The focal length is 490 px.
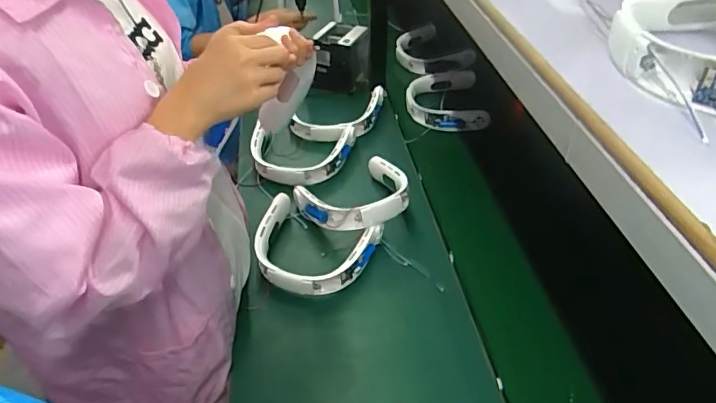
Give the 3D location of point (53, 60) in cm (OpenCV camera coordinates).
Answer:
(-26.2, -12.2, 42.6)

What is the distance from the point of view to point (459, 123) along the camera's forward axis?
1.192m

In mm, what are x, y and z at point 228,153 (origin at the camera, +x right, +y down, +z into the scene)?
(-284, -105, 1082)

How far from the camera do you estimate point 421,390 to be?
0.723m

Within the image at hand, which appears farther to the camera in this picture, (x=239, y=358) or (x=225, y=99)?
(x=239, y=358)

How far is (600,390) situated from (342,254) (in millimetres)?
470

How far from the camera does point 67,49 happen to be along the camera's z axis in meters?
0.433

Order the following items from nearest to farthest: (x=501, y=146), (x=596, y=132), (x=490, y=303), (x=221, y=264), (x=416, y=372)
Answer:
(x=596, y=132), (x=221, y=264), (x=416, y=372), (x=490, y=303), (x=501, y=146)

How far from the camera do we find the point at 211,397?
0.745m

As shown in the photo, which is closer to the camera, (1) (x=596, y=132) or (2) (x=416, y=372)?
(1) (x=596, y=132)

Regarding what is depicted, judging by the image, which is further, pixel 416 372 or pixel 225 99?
pixel 416 372

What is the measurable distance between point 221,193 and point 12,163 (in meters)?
0.320

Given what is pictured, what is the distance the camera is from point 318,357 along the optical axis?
77.8 cm

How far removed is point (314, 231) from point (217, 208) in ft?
0.994

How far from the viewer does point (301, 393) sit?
737mm

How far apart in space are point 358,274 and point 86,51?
56.9 cm

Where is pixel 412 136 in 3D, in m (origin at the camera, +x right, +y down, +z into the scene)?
(0.134, -0.157, 1.204)

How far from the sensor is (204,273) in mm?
660

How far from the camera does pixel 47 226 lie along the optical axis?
0.413 m

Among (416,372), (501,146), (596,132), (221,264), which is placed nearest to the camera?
(596,132)

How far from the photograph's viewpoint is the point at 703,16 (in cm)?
49.7

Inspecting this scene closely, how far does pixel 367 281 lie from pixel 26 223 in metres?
0.575

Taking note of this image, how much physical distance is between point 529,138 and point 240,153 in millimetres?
638
